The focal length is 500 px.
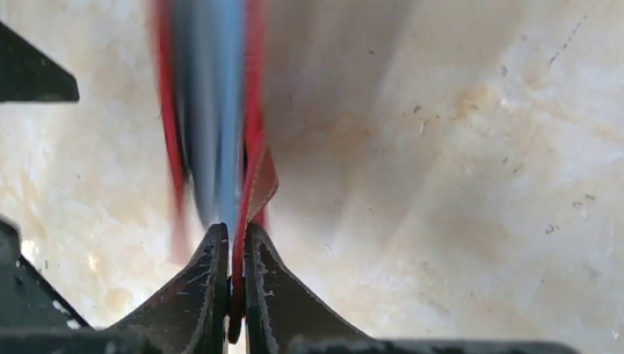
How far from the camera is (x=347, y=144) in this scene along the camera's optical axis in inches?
8.12

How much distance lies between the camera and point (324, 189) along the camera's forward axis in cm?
21.3

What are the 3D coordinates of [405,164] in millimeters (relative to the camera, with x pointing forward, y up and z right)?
(197, 5, 35)

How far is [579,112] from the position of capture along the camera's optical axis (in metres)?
0.170

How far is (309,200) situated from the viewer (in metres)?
0.216

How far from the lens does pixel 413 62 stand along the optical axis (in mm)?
191

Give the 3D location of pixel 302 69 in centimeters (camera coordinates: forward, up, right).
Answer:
(21.2, 4.6, -0.5)

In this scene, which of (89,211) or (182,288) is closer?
(182,288)

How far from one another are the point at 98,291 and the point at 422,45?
22.3cm

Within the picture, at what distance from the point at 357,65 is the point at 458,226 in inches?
2.84

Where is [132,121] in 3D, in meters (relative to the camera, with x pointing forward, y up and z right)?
(0.258, 0.030, -0.096)

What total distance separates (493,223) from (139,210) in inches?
6.83

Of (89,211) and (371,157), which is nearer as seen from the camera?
(371,157)

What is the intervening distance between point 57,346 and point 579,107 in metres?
0.175

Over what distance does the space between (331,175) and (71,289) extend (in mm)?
189

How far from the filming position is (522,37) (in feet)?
0.575

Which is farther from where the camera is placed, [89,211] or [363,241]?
[89,211]

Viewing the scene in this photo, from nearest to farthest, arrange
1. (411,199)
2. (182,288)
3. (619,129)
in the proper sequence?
(182,288), (619,129), (411,199)

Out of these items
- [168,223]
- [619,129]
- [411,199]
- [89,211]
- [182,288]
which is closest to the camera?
[182,288]

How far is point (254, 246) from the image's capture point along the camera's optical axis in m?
0.120

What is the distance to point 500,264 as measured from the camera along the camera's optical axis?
186 millimetres

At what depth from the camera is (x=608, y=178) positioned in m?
0.169

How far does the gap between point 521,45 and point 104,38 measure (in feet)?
0.672
